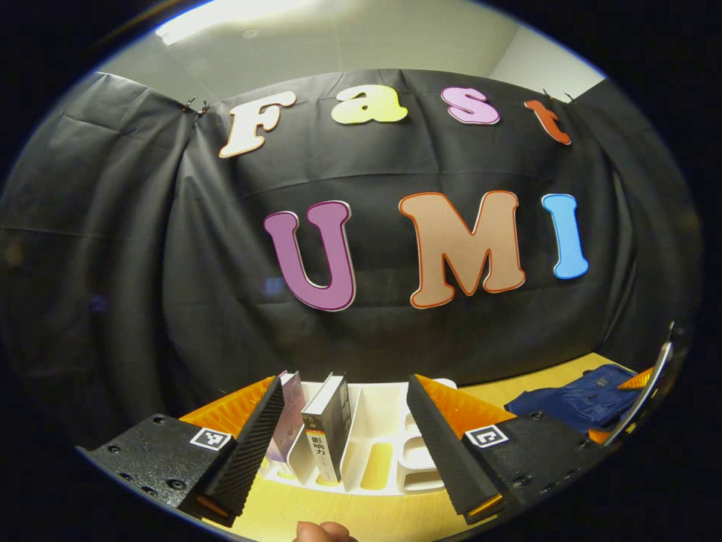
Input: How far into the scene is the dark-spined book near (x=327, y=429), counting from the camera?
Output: The camera is 10.6 inches from the dark-spined book near (x=327, y=429).
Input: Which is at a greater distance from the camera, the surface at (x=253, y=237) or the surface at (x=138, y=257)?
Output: My answer is the surface at (x=253, y=237).
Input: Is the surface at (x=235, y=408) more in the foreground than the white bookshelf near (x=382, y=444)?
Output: yes
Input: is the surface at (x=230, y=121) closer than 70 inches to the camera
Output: yes
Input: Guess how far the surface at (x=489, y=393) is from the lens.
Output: Looks like 21.8 inches.
